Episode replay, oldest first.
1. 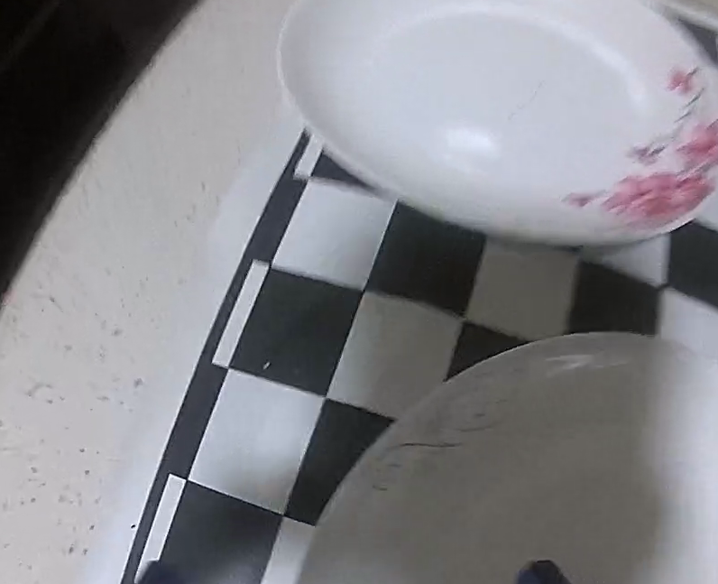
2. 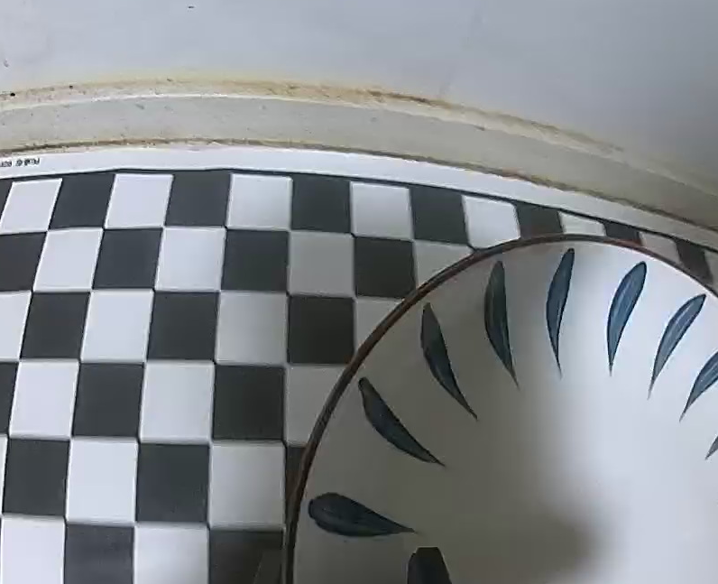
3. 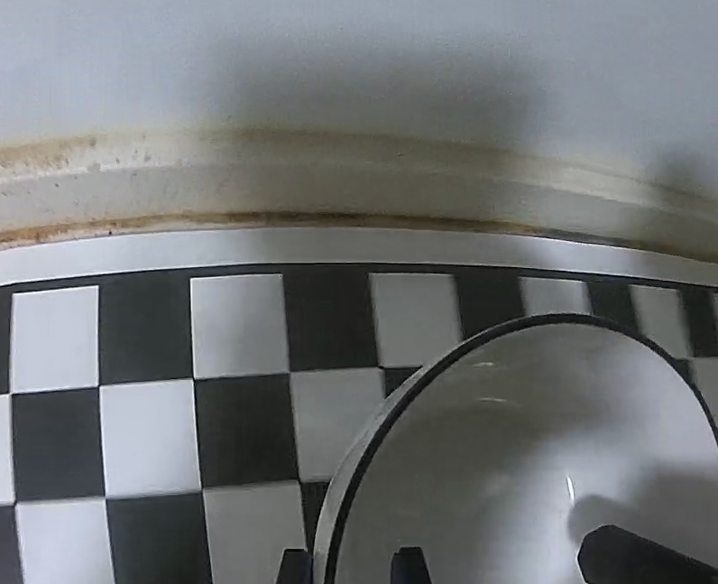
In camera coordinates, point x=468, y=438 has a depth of 164mm.
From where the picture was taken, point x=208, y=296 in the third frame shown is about 247mm away.
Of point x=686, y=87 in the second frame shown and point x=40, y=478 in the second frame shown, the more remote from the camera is point x=686, y=87 in the second frame shown.
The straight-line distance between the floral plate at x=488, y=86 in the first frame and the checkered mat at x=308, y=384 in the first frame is 189mm.
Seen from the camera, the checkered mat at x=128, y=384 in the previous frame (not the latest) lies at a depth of 298mm.
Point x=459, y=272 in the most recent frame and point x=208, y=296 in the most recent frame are 126mm apart.
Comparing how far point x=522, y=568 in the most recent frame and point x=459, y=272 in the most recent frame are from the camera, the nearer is point x=522, y=568 in the most recent frame.
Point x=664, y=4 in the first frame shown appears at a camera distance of 329mm.
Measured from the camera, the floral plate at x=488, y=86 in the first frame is 284mm away.
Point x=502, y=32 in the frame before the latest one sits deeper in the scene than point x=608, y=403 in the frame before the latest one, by 136mm.
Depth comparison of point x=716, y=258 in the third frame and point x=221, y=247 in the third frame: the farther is point x=716, y=258 in the third frame.
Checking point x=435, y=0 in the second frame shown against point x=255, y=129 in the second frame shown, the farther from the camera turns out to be point x=255, y=129 in the second frame shown.
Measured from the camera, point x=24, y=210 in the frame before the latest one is 341mm away.
